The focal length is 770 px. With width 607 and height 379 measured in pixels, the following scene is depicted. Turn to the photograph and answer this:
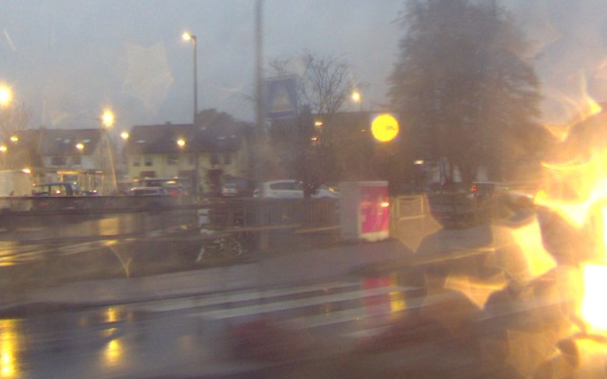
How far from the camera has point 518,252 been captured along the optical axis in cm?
529

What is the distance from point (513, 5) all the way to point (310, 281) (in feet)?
22.4

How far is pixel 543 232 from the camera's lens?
531 cm

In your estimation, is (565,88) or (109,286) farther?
(109,286)

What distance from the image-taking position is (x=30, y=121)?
38786 millimetres

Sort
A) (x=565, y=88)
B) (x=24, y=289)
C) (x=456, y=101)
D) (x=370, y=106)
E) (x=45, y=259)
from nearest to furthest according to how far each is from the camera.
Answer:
(x=565, y=88) < (x=456, y=101) < (x=24, y=289) < (x=45, y=259) < (x=370, y=106)

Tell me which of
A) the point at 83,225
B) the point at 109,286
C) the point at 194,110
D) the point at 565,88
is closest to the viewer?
the point at 565,88

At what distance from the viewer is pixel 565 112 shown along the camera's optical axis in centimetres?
509

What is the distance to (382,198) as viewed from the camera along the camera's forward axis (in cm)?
2038

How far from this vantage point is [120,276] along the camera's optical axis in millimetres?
11964

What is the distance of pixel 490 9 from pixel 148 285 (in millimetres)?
7161

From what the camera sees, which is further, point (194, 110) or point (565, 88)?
point (194, 110)

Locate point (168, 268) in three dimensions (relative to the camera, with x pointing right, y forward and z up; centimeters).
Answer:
(-230, 1299, -130)

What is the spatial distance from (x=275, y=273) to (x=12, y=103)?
101 feet

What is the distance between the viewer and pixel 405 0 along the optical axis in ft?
18.6

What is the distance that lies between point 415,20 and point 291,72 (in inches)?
376

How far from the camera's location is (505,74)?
5317 millimetres

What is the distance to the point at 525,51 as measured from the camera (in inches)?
202

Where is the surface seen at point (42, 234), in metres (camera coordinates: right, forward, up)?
(-4.06, 11.58, -0.69)

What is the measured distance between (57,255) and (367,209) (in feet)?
29.1

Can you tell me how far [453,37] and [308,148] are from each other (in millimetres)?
27067

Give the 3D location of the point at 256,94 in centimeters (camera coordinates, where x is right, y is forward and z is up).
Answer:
(-95, 1538, 182)
